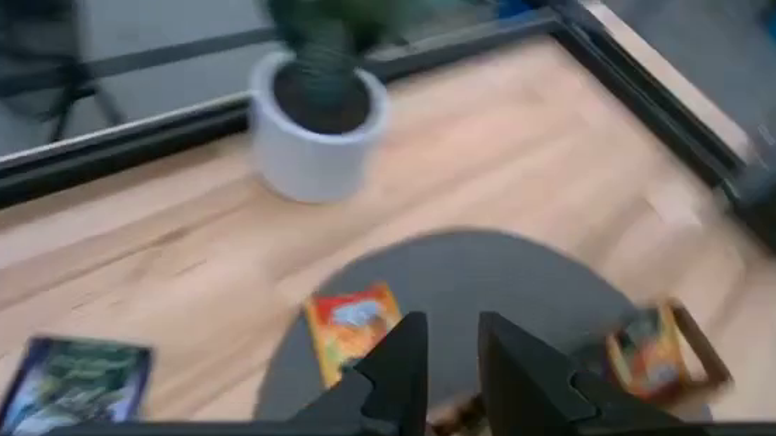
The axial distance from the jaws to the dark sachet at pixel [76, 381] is 4.5 inches.
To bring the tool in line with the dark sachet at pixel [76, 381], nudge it left.
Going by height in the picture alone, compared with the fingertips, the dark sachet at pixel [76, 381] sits lower.
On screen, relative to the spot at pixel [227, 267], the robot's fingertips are lower.
